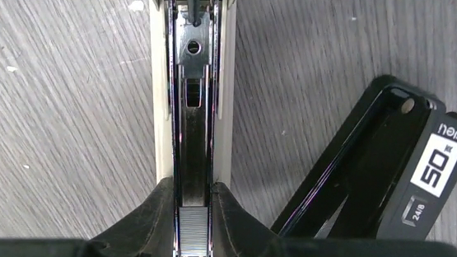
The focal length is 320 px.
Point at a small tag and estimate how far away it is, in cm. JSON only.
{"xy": [415, 214], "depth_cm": 11.2}
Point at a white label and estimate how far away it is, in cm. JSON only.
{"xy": [436, 161], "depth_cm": 10.9}
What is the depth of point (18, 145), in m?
0.156
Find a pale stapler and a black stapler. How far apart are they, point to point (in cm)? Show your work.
Pale stapler: at (193, 117), depth ≈ 11.5 cm
Black stapler: at (384, 173), depth ≈ 11.7 cm
Difference in the image plane ≈ 7.3 cm
Depth difference = 11.7 - 11.5 = 0.2 cm
Straight-line distance = sqrt(difference in the image plane^2 + depth difference^2) = sqrt(7.3^2 + 0.2^2) = 7.3 cm
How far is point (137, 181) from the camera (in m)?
0.162
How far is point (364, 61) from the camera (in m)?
0.131
